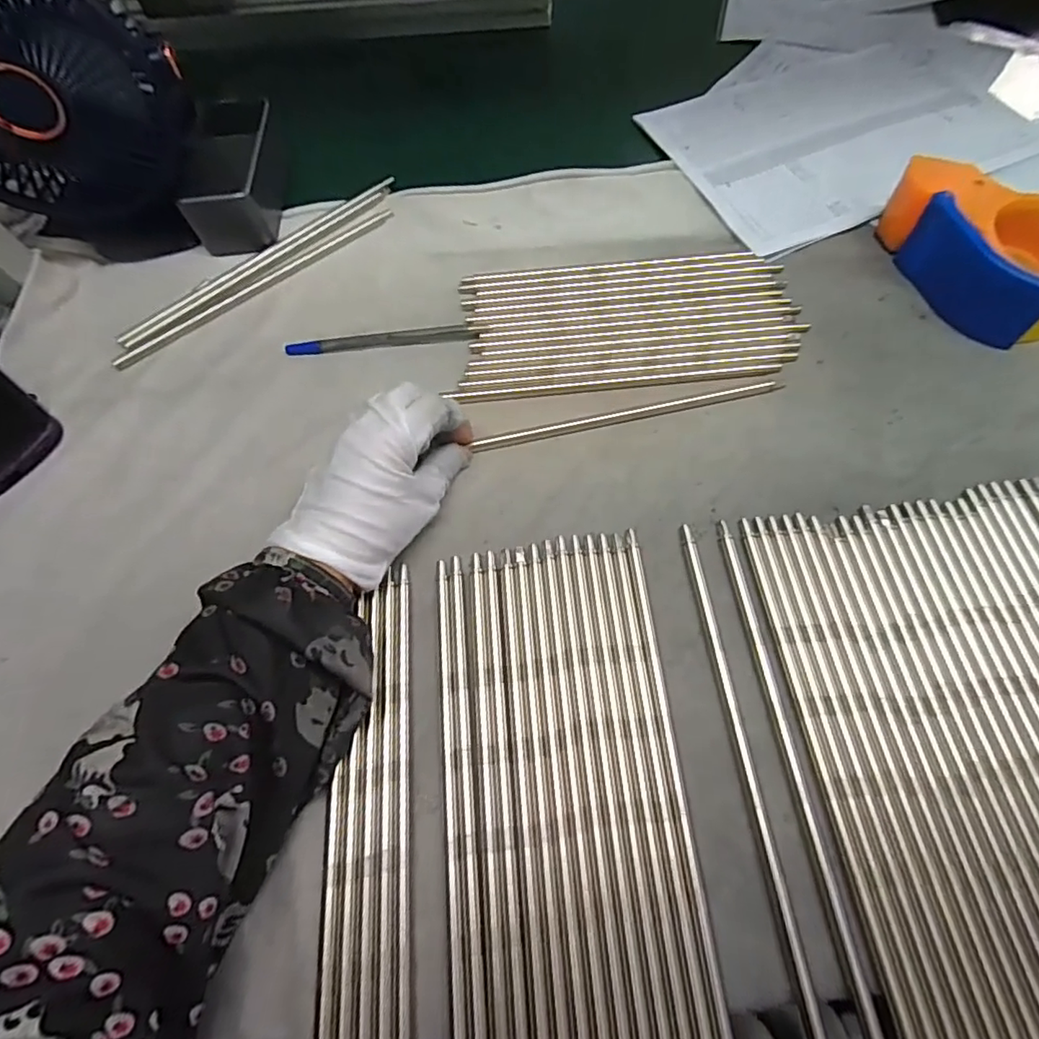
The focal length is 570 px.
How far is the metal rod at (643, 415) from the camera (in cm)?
36.7
